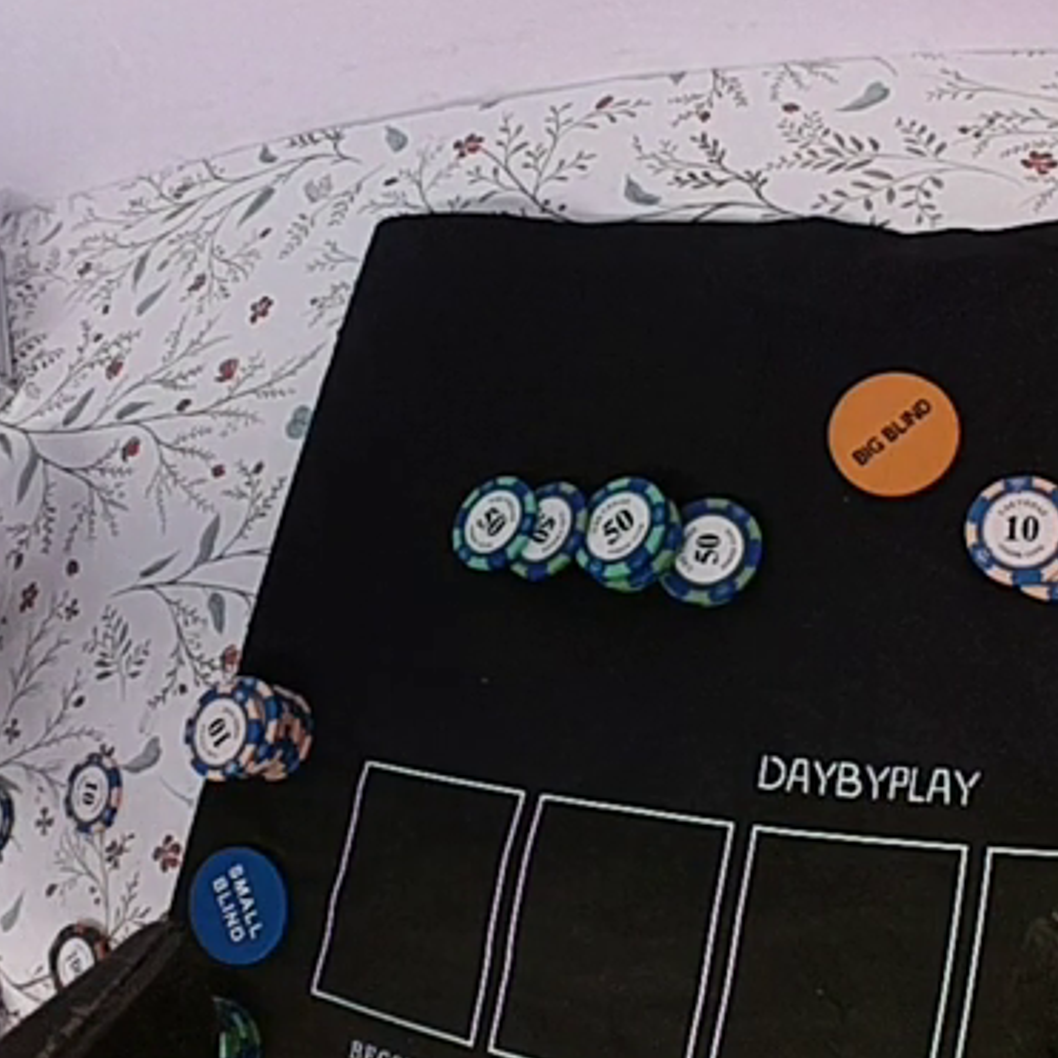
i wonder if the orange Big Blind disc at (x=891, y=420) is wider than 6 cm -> No
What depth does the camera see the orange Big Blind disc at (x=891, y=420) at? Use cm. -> 34.4 cm
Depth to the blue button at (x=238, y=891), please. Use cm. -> 35.0 cm
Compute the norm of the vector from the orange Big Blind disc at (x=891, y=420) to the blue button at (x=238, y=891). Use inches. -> 12.3 in
